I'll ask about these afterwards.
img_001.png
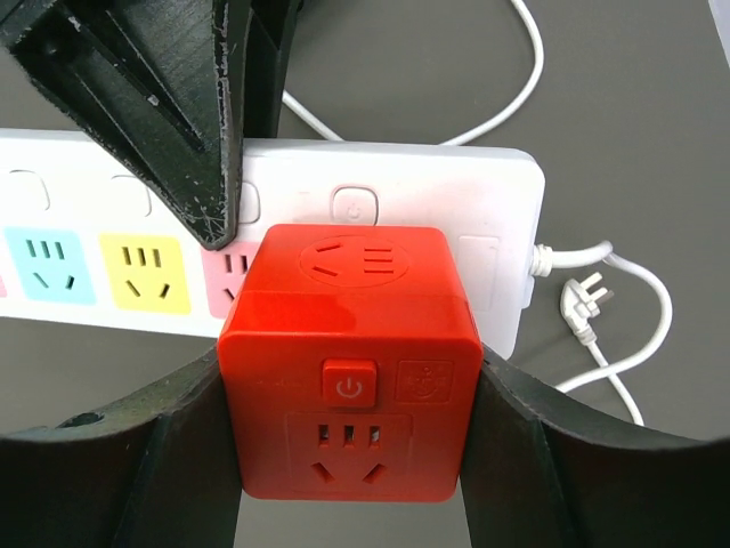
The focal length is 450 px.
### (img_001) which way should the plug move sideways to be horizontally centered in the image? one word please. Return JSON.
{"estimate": "left"}

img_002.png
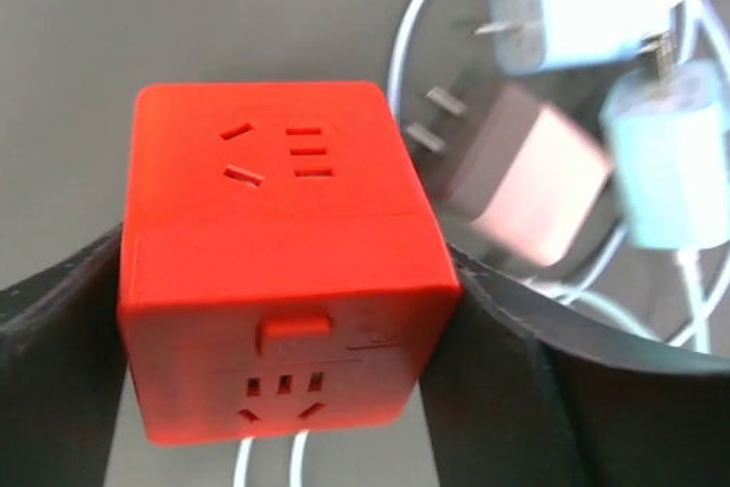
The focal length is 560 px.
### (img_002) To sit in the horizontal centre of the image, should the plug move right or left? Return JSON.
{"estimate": "left"}

